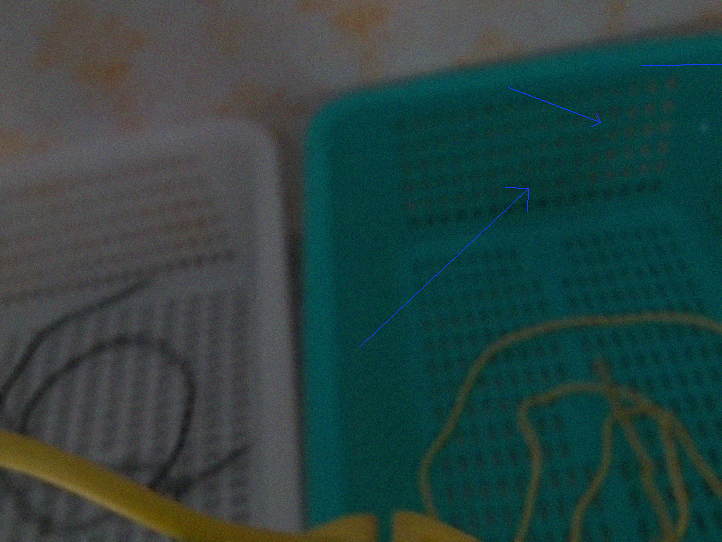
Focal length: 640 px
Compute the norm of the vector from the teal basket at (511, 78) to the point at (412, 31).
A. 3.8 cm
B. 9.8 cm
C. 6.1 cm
C

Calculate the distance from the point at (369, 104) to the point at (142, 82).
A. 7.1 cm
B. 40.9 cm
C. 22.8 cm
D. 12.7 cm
D

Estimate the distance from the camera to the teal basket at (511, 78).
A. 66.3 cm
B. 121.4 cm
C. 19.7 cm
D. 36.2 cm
D

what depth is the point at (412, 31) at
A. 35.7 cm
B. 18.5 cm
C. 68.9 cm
A

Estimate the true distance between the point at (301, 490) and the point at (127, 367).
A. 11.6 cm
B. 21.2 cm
B

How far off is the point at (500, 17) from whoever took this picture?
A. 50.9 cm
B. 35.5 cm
B

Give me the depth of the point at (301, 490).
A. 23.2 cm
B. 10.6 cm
A

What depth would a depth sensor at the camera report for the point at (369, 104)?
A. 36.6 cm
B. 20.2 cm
A

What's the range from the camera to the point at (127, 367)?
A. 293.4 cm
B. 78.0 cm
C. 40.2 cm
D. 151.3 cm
C

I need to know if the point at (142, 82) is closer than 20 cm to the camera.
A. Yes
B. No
B

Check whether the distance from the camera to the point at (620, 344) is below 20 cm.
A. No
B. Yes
A

